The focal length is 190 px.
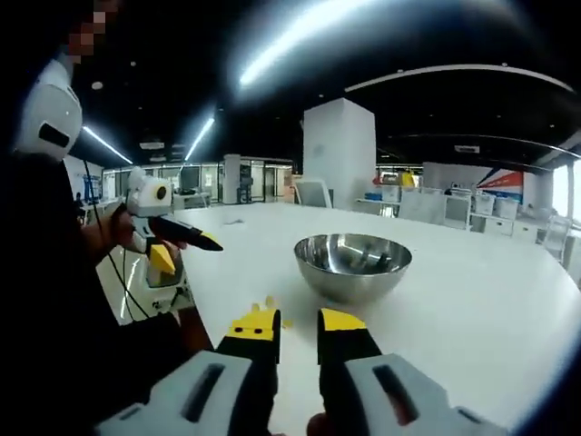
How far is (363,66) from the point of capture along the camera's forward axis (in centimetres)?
206.0

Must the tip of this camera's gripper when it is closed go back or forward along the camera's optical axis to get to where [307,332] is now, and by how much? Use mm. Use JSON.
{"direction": "forward", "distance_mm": 95}

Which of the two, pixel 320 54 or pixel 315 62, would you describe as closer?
pixel 320 54

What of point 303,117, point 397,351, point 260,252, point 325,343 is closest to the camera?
point 325,343

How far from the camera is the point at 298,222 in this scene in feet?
3.272

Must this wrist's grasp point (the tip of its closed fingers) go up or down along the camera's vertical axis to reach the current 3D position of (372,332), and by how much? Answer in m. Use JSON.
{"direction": "down", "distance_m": 0.099}

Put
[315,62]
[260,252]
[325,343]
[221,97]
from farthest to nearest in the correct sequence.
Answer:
[221,97], [315,62], [260,252], [325,343]

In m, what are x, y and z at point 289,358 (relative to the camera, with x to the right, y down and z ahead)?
(-0.012, 0.159, 0.177)

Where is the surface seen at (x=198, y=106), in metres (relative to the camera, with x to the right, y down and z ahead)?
(-2.149, -2.387, 3.141)

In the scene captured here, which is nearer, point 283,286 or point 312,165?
point 283,286

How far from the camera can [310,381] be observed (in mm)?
143

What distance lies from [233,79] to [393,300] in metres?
3.493

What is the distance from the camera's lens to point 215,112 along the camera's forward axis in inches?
137.95

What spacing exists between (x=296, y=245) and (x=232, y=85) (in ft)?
11.494

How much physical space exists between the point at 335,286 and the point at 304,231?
22.55 inches

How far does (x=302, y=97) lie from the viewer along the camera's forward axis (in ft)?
10.486

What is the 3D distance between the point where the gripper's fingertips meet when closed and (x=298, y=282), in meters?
0.249

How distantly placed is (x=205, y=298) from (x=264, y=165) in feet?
21.335

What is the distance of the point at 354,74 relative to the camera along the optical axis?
2328 mm

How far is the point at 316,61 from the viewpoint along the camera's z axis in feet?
6.745

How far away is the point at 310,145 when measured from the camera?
11.733ft

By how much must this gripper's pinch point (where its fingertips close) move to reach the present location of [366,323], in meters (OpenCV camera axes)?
(0.085, 0.095, 0.107)

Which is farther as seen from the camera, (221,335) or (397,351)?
(221,335)

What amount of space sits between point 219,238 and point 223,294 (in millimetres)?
399

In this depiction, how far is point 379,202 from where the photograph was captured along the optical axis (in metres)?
2.614

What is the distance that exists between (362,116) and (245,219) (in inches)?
129.67

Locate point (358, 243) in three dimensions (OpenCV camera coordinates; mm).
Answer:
(116, 49, 365)
